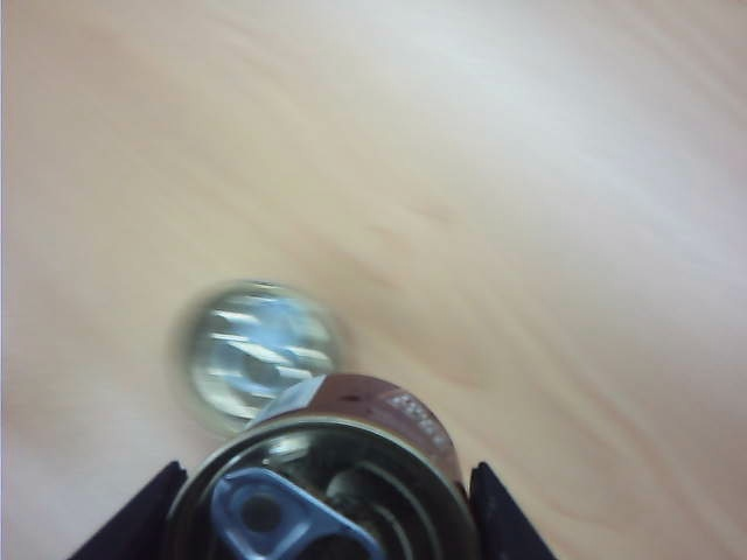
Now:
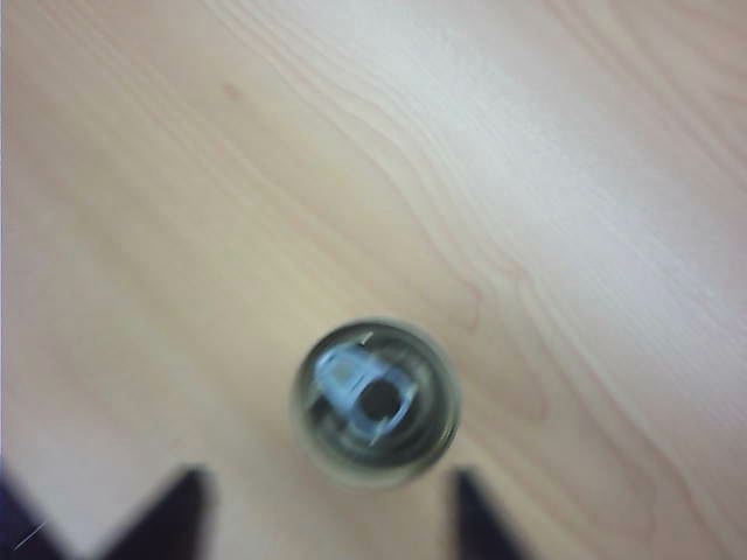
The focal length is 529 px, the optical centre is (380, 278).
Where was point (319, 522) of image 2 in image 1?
hidden
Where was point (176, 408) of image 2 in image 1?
[57, 395]
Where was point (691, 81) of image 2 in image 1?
out of view
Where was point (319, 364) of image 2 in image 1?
moved
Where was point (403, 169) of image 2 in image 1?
[297, 98]
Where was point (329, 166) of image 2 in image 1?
[210, 102]
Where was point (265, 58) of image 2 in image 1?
out of view
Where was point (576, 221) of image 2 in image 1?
[506, 142]
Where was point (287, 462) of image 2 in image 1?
[183, 447]
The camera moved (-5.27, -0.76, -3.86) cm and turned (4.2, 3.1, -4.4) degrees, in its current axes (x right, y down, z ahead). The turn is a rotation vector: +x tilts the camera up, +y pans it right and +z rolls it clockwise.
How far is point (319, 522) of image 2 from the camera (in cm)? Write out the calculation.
In image 1: hidden, so can't triangulate
Depth by eye ≈ 23.7 cm
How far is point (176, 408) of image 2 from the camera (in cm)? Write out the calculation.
In image 1: (57, 395)
Lens distortion: small
Corrected for the turn = (57, 395) rotated by (-4.2, -3.1, 4.4) degrees = (0, 414)
Parallax in x = 0 − 176 = -176 px
Pixels from centre = 0 − 380 = -380 px
Depth = (focal length × move right − pixels from centre × move ahead) / parallax = (529 × (-5.27) − (-380) × (-3.86)) / (-176) = (-2787.83 − 1466.8) / (-176) = -4254.63 / (-176) = 24.2 cm
